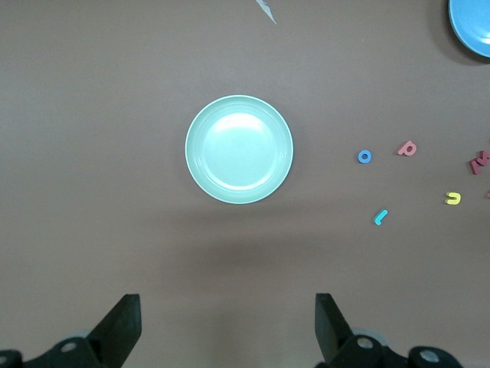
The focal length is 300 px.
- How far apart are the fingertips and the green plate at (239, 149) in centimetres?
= 41.9
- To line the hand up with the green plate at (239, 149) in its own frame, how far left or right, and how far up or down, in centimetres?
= 0.6 left, then 9.8 up
